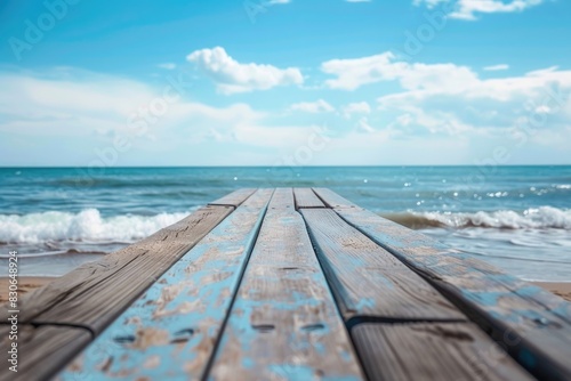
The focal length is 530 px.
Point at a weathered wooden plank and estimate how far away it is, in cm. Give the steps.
Pixel: (371, 275)
Endpoints: (302, 213), (464, 318)
Size in pixels = sqrt((464 - 302)^2 + (318 - 213)^2) = 193 px
Physical size ≈ 35.0 cm
Distance = focal length * physical size / size in pixels = 530 * 35.0 / 193 = 96.1 cm
